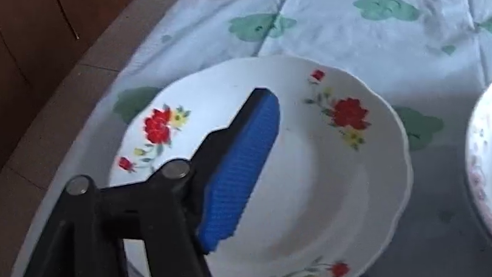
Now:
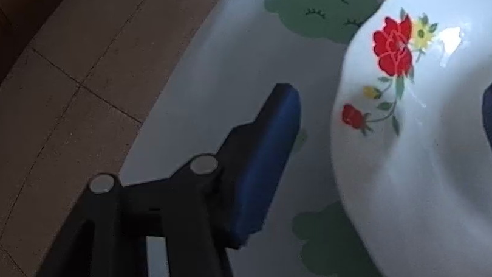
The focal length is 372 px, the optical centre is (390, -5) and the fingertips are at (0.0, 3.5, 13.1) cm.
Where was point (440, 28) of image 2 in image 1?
[191, 113]
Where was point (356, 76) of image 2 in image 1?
[130, 143]
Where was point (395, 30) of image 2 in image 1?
[159, 116]
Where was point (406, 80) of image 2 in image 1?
[165, 146]
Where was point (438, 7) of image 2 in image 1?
[190, 98]
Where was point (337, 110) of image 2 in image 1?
[116, 161]
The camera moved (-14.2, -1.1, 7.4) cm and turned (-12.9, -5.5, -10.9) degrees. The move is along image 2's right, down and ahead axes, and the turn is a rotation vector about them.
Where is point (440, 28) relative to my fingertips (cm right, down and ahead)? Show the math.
In image 1: (191, 113)
Lens distortion: too large to triangulate
Depth: about 16.4 cm
Right of the camera = (x - centre x) * depth / focal length = (440 - 390) * 16.4 / 372 = 2.2 cm
Down from the camera = (y - centre y) * depth / focal length = (28 - (-5)) * 16.4 / 372 = 1.5 cm
Offset = (right, down, depth) - fingertips = (2.2, 1.5, 16.4) - (0.0, 3.5, 13.1) = (2.2, -2.0, 3.3) cm
Between the fingers? no
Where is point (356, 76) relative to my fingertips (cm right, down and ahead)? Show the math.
In image 1: (130, 143)
Lens distortion: too large to triangulate
Depth: about 13.2 cm
Right of the camera = (x - centre x) * depth / focal length = (356 - 390) * 13.2 / 372 = -1.2 cm
Down from the camera = (y - centre y) * depth / focal length = (76 - (-5)) * 13.2 / 372 = 2.9 cm
Offset = (right, down, depth) - fingertips = (-1.2, 2.9, 13.2) - (0.0, 3.5, 13.1) = (-1.2, -0.6, 0.1) cm
Between the fingers? yes
